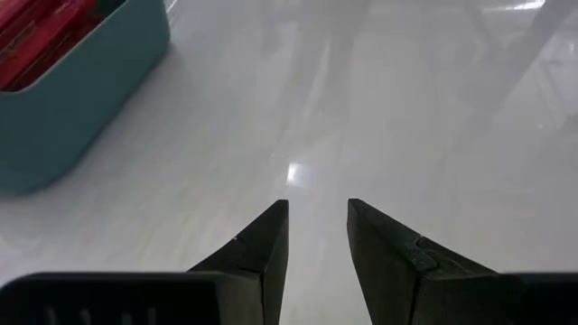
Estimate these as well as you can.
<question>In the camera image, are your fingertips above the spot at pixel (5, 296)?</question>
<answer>Yes</answer>
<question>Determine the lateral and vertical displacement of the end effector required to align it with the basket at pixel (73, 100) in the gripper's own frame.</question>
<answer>17.3 centimetres left / 2.7 centimetres up</answer>
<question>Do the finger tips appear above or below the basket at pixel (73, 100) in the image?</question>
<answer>Below</answer>
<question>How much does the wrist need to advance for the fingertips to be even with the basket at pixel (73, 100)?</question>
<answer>Around 12.3 centimetres</answer>
